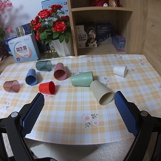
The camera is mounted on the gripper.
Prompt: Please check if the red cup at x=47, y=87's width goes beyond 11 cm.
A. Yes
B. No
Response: B

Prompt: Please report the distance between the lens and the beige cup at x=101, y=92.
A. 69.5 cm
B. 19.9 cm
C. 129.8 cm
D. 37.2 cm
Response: D

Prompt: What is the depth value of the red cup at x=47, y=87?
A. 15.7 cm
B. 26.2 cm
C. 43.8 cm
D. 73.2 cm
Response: C

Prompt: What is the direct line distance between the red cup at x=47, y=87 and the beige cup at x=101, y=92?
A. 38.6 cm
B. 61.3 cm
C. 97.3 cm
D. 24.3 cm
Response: D

